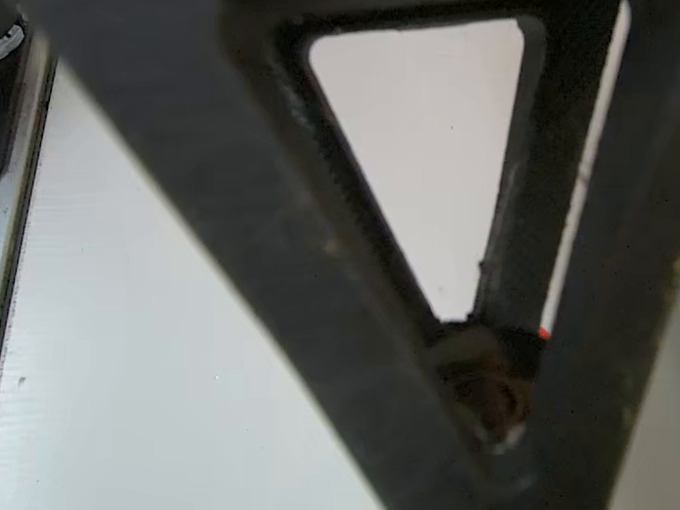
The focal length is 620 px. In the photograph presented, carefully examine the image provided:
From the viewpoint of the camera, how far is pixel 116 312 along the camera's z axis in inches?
15.82

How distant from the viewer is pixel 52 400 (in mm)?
382

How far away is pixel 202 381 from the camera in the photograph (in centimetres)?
39.1

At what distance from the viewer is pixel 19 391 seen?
38.2 centimetres

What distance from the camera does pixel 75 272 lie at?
0.408m

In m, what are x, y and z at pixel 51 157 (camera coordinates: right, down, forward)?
(-0.170, -0.061, 0.435)

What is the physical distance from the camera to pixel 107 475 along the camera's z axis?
370 mm

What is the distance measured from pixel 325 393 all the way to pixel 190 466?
331mm

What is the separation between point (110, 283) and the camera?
40.8 cm

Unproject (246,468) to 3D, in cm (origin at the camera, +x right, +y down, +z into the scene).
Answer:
(-4.3, 10.2, 37.6)

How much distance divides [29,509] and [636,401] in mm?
357

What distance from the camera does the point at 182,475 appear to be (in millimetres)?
372

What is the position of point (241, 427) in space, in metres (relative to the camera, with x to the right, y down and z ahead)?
(-0.047, 0.084, 0.383)

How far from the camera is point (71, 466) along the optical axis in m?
0.370
